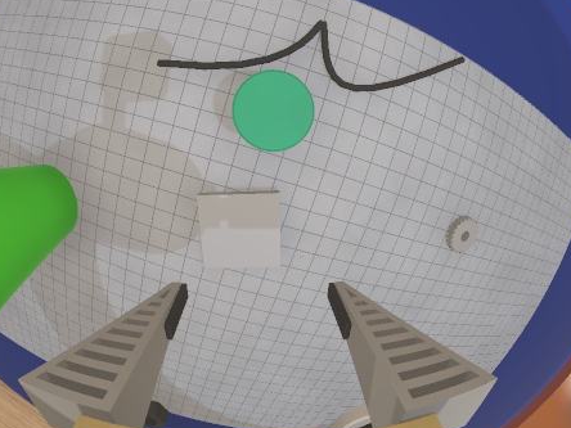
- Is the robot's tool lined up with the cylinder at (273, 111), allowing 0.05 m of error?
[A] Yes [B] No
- B
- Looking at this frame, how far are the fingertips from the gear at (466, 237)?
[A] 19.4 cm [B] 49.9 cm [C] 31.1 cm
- A
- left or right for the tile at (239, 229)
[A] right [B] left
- B
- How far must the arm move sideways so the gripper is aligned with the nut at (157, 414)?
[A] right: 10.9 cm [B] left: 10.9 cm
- B
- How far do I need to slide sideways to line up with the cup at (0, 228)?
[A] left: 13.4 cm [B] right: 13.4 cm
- A
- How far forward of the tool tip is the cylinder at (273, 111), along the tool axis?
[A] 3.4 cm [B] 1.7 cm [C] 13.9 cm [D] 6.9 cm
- A
